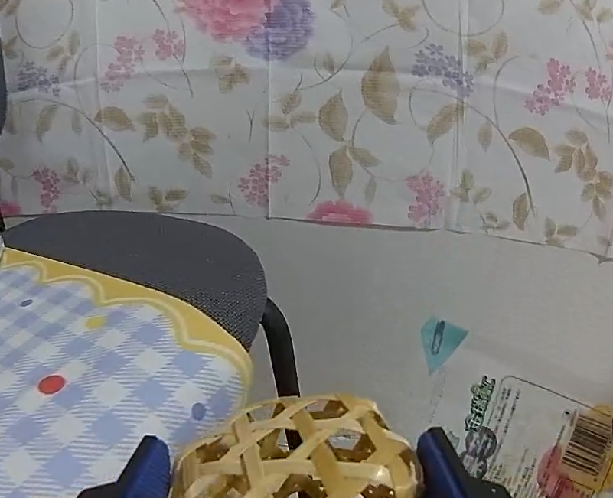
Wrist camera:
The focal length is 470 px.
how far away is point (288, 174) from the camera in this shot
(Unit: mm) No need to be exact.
556
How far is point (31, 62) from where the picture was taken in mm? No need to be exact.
517
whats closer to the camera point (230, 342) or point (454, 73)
point (230, 342)
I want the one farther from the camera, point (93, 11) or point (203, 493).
point (93, 11)
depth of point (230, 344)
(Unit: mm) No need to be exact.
269
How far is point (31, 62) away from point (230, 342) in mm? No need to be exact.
510
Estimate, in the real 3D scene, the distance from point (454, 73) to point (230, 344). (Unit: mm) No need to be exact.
395
